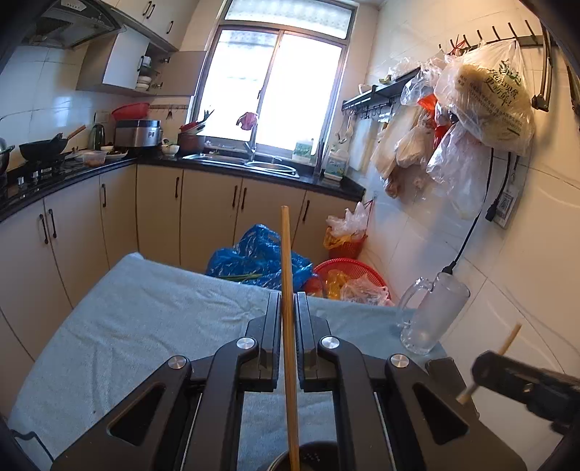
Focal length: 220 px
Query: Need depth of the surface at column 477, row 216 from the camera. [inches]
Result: 16.9 in from the camera.
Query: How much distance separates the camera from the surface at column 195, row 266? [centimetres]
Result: I'd say 144.5 cm.
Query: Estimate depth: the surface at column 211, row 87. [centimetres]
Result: Close to 148.9 cm.
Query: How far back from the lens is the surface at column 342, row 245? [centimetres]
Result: Its depth is about 110.1 cm.
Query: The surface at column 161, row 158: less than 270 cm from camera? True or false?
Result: True
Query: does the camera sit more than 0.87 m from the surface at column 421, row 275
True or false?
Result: False
